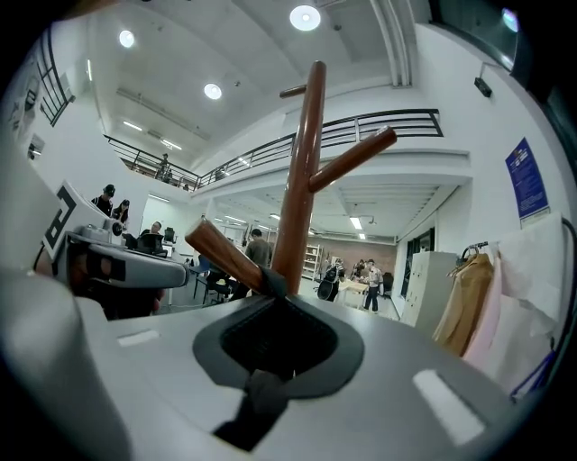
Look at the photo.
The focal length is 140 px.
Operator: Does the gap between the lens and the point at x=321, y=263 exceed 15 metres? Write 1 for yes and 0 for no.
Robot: 0
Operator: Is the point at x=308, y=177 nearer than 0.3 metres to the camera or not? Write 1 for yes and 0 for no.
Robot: 1
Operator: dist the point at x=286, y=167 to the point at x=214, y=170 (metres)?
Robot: 4.11 metres
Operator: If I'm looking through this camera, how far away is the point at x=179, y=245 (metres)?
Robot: 5.94 metres
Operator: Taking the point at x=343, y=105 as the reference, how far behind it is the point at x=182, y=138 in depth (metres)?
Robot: 3.27 metres
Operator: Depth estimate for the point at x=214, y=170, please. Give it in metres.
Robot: 4.85 metres
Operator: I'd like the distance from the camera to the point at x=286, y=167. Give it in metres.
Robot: 2.24 metres
